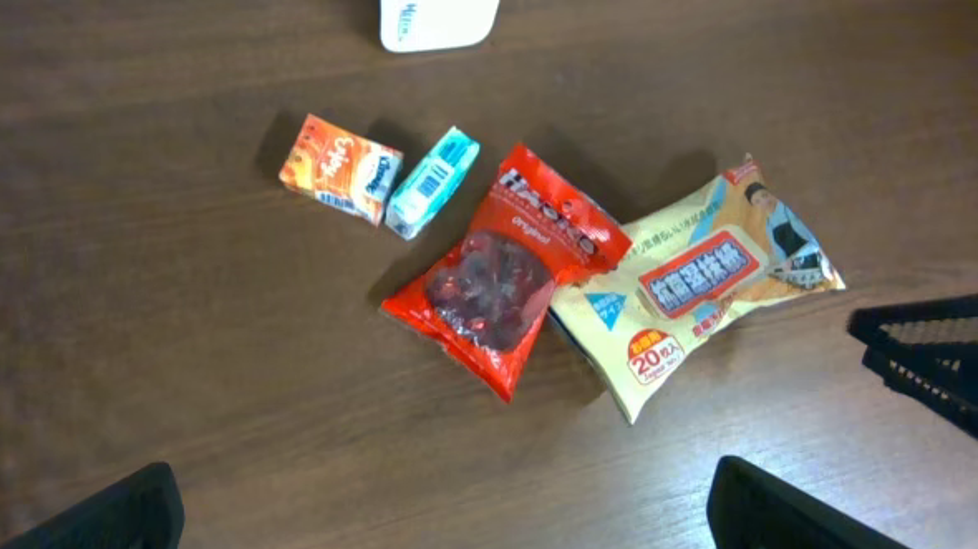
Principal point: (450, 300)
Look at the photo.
Question: What translation, in millimetres, carries the fingertip point onto the yellow packet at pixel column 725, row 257? Express it along the camera axes: x right, y up, z backward.
Answer: (213, 66, -316)

Question: In millimetres, what are the coordinates of the red pouch in a camera-aligned frame (x right, y up, z backward) whose origin is the gripper's fingertip point?
Answer: (68, 75, -284)

